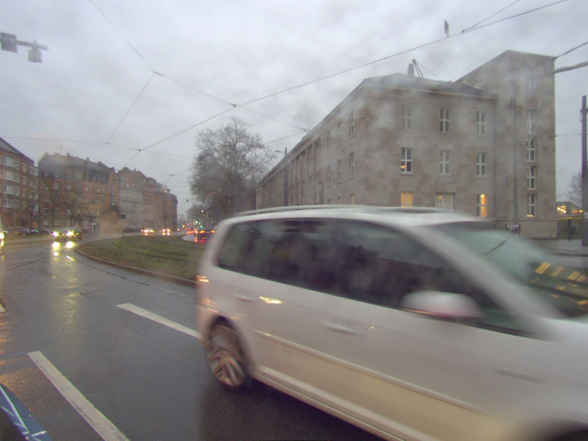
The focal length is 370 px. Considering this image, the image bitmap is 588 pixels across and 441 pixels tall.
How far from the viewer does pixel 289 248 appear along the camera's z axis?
3453 mm

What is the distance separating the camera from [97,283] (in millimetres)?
9834

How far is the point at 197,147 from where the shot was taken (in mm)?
50584

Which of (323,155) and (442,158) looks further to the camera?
(323,155)

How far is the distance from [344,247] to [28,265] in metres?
16.8

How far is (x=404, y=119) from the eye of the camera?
1914 millimetres

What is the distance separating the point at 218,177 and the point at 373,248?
47.7 meters

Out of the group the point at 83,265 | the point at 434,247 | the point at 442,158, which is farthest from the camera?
the point at 442,158

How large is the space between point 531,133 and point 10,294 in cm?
3631

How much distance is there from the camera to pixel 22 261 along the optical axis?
17.3 meters

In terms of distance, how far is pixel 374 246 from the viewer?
94.8 inches

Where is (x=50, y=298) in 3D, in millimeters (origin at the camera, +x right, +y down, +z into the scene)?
(-5131, 1597, 7815)

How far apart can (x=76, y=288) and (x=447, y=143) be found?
96.5 ft

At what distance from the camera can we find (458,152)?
101 ft

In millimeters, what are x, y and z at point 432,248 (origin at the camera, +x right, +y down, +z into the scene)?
(846, 164, 2221)

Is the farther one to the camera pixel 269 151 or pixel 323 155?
pixel 269 151

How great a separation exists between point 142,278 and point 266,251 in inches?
332

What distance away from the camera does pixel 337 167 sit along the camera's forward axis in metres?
35.7

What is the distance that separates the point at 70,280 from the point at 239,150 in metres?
45.9

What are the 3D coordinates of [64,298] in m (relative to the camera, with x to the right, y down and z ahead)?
(-4.82, 1.58, 7.78)

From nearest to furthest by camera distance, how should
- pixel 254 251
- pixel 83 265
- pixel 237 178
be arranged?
pixel 254 251, pixel 83 265, pixel 237 178

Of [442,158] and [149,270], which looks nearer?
[149,270]

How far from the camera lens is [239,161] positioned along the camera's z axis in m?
58.1
